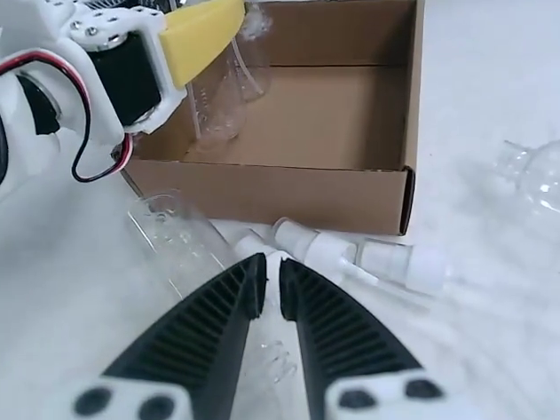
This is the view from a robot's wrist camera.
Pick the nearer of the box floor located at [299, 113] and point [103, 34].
Point [103, 34]
